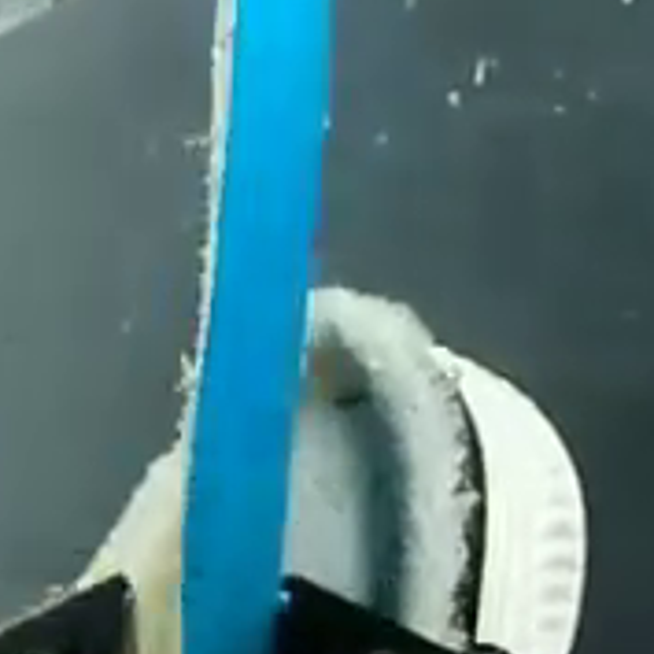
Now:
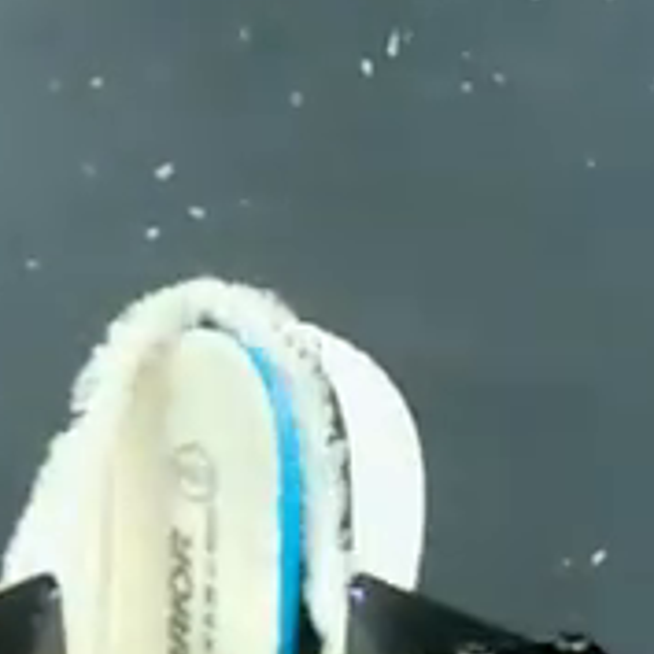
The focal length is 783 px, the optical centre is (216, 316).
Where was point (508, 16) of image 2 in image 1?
[613, 24]
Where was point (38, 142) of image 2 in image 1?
[152, 194]
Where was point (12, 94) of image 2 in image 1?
[131, 150]
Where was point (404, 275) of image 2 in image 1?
[503, 304]
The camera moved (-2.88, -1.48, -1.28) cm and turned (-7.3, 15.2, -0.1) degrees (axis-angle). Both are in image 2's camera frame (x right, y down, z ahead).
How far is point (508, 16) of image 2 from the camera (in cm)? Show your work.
Match in image 1: (613, 24)
Lens distortion: too large to triangulate
Depth ~ 19.5 cm
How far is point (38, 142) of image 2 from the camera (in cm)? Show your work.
Match in image 1: (152, 194)
Lens distortion: too large to triangulate
Depth ~ 25.0 cm
